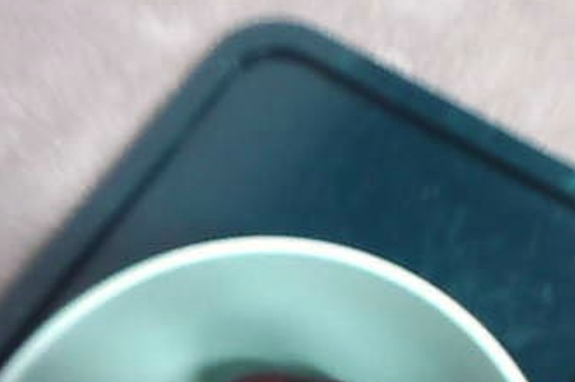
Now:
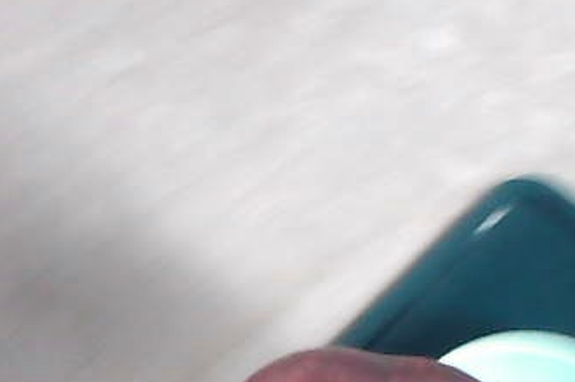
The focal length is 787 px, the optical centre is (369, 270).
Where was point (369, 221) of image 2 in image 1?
[20, 127]
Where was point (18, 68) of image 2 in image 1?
out of view
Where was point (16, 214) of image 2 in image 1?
out of view
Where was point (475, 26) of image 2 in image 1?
out of view
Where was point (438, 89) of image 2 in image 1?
out of view
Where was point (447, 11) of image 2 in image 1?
out of view
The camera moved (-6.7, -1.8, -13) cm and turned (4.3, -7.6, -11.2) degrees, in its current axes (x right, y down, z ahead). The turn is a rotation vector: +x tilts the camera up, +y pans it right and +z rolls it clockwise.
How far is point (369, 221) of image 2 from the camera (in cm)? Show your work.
In image 1: (20, 127)
Lens distortion: small
With the camera's turn undone = (20, 127) rotated by (-4.3, 7.6, 11.2) degrees = (168, 141)
Disparity in x = 168 - 369 = -201 px
Pixels from centre = 168 - 369 = -201 px
Depth = (focal length * move right - pixels from centre * move ahead) / disparity = (787 * (-6.7) - (-201) * (-13)) / (-201) = (-5272.9 - 2613) / (-201) = -7885.9 / (-201) = 39.2 cm
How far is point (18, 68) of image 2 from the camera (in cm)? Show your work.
In image 1: out of view, so can't triangulate
Depth by eye ~ 41.5 cm
